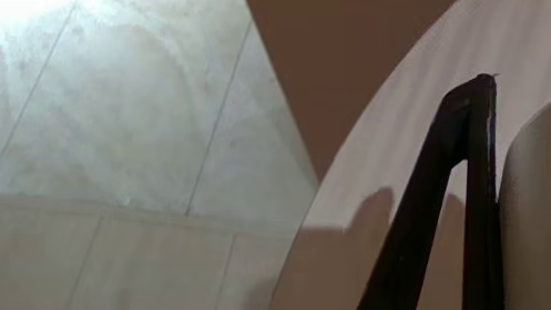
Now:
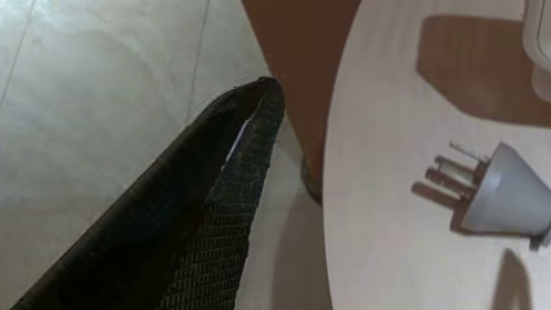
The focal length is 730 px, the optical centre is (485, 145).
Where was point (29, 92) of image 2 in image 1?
[61, 83]
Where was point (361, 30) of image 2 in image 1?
[337, 181]
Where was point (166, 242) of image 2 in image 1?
on the gripper
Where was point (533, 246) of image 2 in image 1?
out of view
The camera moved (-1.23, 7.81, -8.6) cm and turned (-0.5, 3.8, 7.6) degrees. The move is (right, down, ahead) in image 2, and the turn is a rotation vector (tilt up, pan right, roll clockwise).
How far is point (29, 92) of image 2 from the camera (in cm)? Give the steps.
Match in image 1: (61, 83)
Lens distortion: small
Without the rotation = (61, 83) rotated by (0.5, -3.8, -7.6) degrees = (-12, 136)
Disparity in y = 136 - 92 = 44 px
Pixels from centre = 136 - 145 = -9 px
Depth = (focal length * move down - pixels from centre * move ahead) / disparity = (730 * 7.81 - (-9) * (-8.6)) / 44 = (5701.3 - 77.4) / 44 = 5623.9 / 44 = 127.8 cm
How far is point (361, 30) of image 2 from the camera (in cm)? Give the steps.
Match in image 1: (337, 181)
Lens distortion: small
Without the rotation = (337, 181) rotated by (0.5, -3.8, -7.6) degrees = (292, 198)
Disparity in y = 198 - 30 = 168 px
Pixels from centre = 198 - 145 = 53 px
Depth = (focal length * move down - pixels from centre * move ahead) / disparity = (730 * 7.81 - 53 * (-8.6)) / 168 = (5701.3 - (-455.8)) / 168 = 6157.1 / 168 = 36.6 cm
